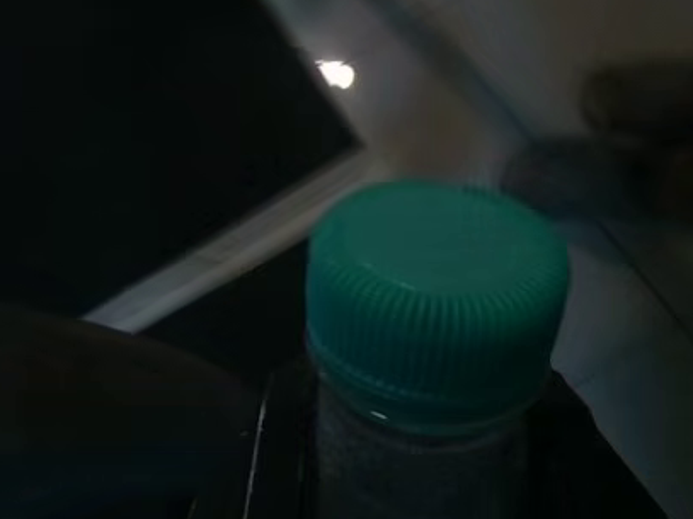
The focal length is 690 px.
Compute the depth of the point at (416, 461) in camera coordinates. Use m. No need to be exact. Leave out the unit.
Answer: 0.07
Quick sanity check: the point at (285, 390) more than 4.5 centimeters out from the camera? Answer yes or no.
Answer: yes
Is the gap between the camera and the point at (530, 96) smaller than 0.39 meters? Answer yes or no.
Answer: no
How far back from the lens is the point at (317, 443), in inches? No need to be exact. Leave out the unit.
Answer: 3
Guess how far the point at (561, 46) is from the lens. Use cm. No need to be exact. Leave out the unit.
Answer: 84
